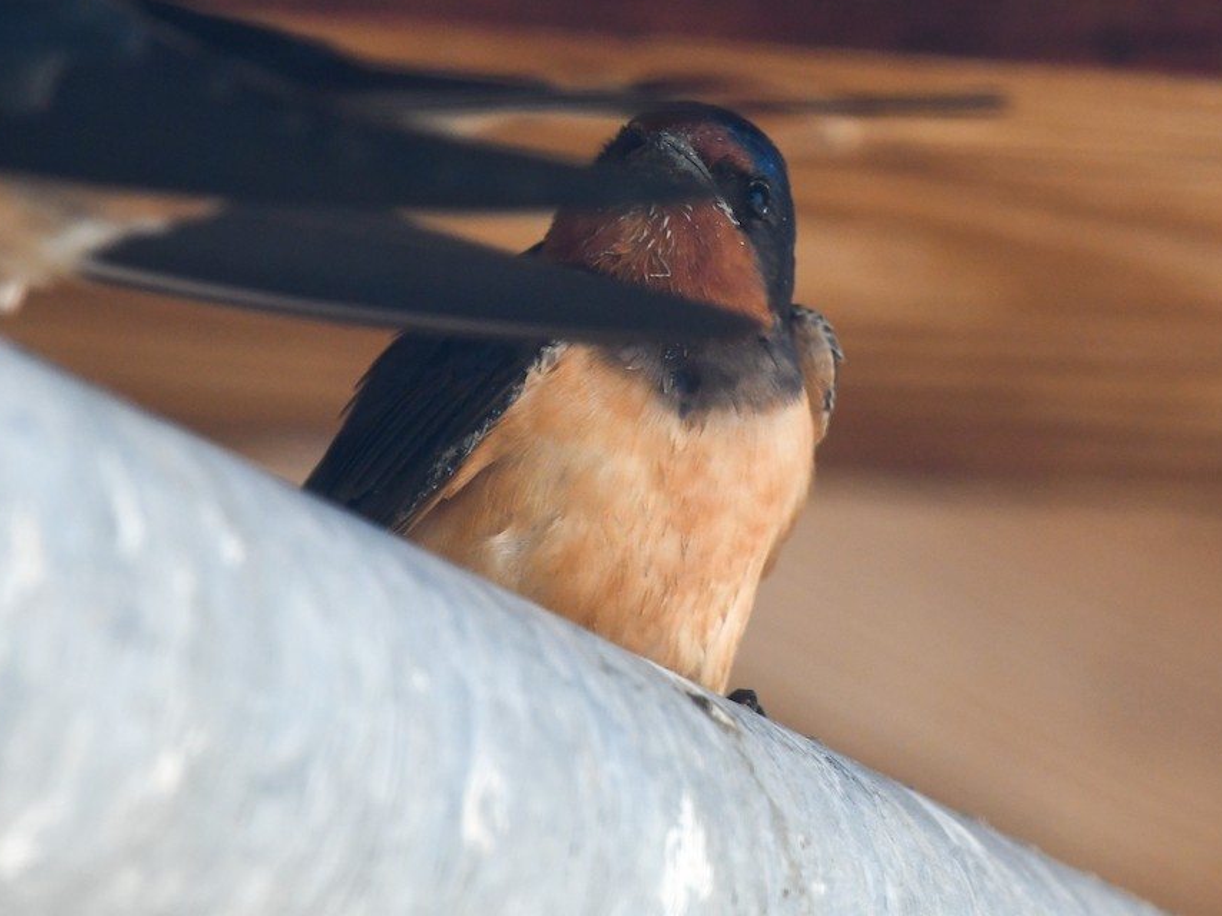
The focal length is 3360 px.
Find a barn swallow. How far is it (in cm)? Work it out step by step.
Position in the image: (620, 420)
Edges: (491, 580), (790, 198)
Span in pixels = √((790 − 491)² + (580 − 198)²) = 485 px
Physical span ≈ 5.8 cm
Distance = focal length × physical span ÷ span in pixels = 3360 × 5.8 ÷ 485 = 40.2 cm
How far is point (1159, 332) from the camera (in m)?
0.436
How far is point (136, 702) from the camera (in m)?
0.234
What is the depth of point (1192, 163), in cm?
41.6
